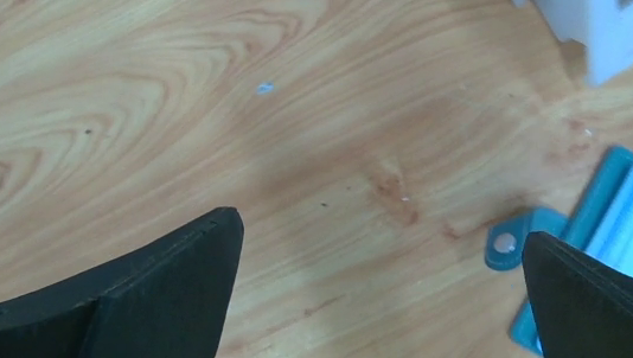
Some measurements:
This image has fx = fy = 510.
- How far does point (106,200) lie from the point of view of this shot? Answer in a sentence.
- Point (106,200) sits about 25.3 cm away.
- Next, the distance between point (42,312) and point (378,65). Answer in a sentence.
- The distance is about 18.5 cm.
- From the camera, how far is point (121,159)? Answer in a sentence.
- Its depth is about 25.3 cm.
